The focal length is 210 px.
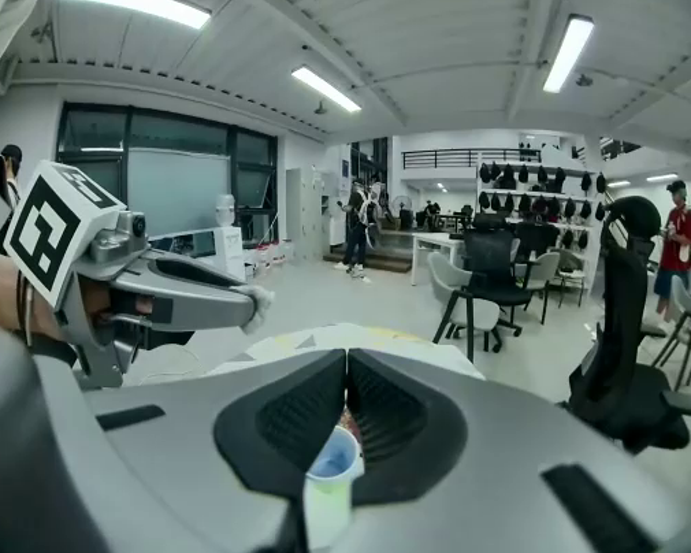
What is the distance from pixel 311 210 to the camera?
144.29 inches

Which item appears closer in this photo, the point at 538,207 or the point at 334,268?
the point at 538,207

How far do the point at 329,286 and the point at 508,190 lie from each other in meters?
2.88

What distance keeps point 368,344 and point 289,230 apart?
3.52 meters

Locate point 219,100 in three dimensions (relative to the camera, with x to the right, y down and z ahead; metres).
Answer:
(-1.841, -2.445, 2.038)

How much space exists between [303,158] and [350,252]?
216.6 cm

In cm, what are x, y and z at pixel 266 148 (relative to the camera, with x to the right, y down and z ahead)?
(-156.6, -244.3, 337.9)

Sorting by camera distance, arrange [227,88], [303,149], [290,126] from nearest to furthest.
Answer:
[227,88] < [290,126] < [303,149]

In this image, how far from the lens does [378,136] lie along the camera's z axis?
3431mm

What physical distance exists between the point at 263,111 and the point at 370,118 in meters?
1.96

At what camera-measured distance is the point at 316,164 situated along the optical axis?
13.137 feet

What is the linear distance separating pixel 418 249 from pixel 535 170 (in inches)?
82.71

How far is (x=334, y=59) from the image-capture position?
4.640 feet

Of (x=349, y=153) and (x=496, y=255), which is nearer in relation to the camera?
(x=496, y=255)

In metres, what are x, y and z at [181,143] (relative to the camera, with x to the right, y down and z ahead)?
(-2.459, -1.884, 2.177)

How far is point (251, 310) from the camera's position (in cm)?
15.4

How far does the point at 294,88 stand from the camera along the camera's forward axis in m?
2.15

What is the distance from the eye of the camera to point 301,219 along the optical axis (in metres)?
3.52

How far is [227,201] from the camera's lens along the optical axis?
2518 millimetres

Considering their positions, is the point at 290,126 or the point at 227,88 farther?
the point at 290,126

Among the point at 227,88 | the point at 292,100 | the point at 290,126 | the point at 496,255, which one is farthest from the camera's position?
the point at 290,126

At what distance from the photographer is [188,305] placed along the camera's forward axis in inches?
4.63

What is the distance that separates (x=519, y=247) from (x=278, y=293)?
3.14m
